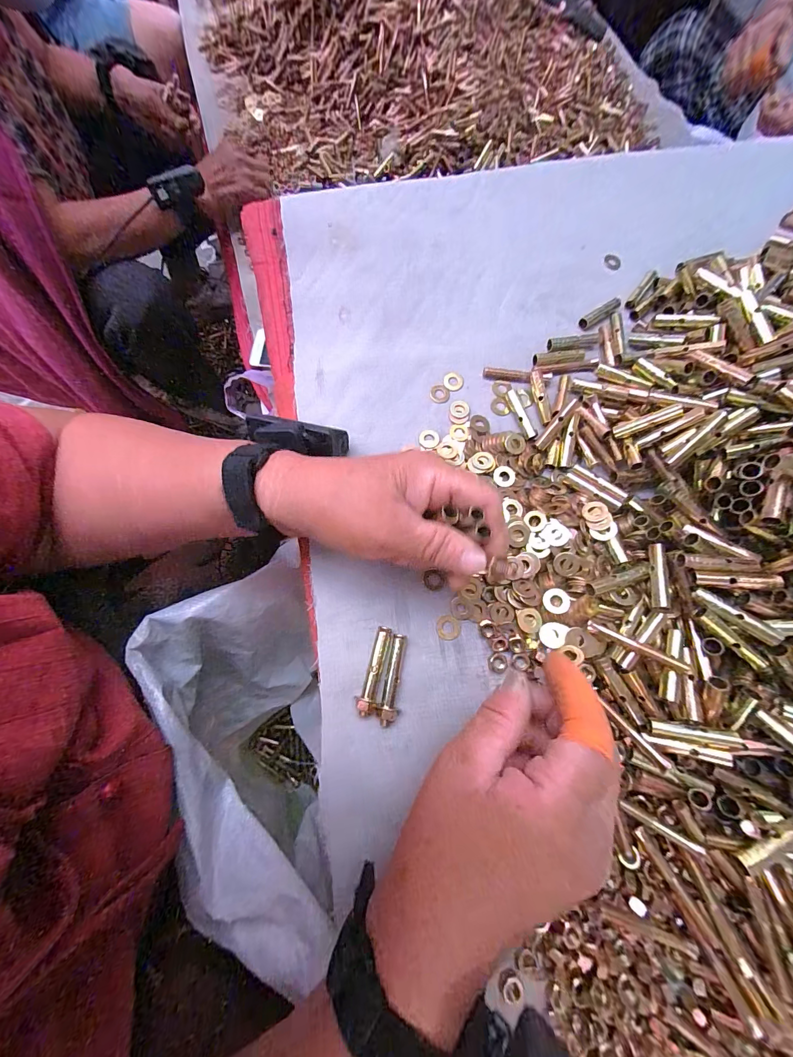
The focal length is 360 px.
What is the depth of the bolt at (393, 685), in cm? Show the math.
Edges: (397, 634), (385, 727)
Real size ≈ 6.2 cm
Apparent size = √((397 - 385)² + (727 - 634)²) = 94 px
Distance = focal length · real size / apparent size = 360 · 6.2 / 94 = 23.7 cm
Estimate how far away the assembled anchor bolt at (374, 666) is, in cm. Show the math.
Edges: (383, 627), (363, 716)
Real size ≈ 6.1 cm
Apparent size = √((383 - 363)² + (716 - 627)²) = 91 px
Distance = focal length · real size / apparent size = 360 · 6.1 / 91 = 24.1 cm
